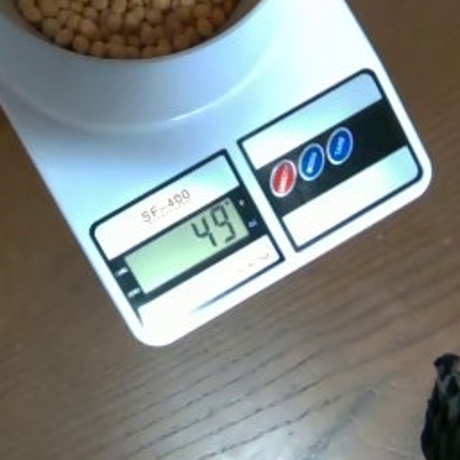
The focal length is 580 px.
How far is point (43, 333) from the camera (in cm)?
26.4
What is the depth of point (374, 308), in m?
0.269
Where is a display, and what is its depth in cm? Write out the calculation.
Location: (213, 228)
Opposite edges: (135, 275), (239, 215)
Size in pixels = √((239 − 135)² + (275 − 215)²) = 120 px
Real size ≈ 5.1 cm
Distance = focal length × real size / size in pixels = 580 × 5.1 / 120 = 24.6 cm
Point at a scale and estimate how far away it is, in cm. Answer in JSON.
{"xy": [210, 192], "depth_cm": 24.8}
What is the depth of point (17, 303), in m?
0.264
